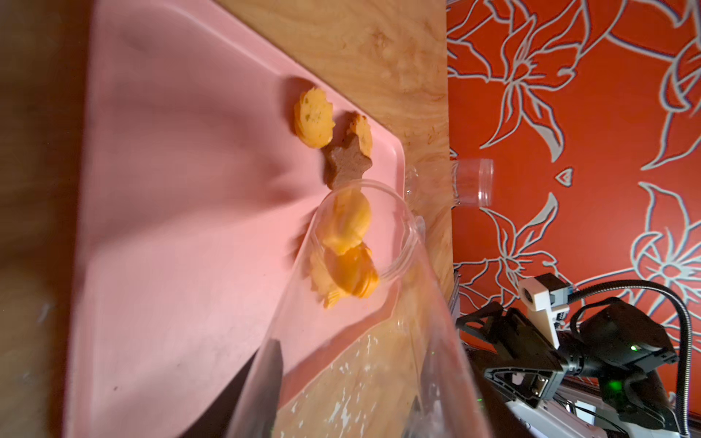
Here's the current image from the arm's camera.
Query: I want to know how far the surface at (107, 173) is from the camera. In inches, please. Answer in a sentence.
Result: The camera sees the surface at (107, 173) at a depth of 4.0 in.
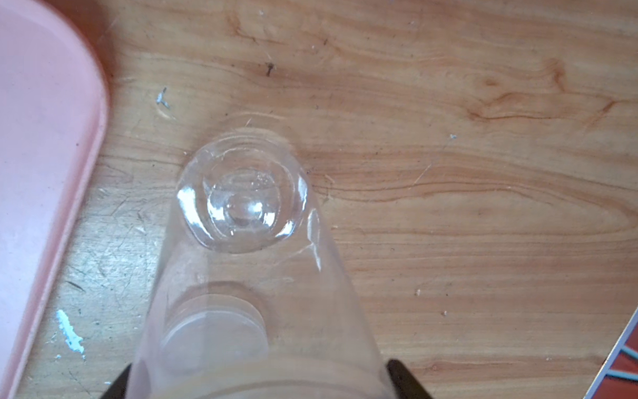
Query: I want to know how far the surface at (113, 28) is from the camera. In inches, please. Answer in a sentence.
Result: The camera sees the surface at (113, 28) at a depth of 4.9 in.
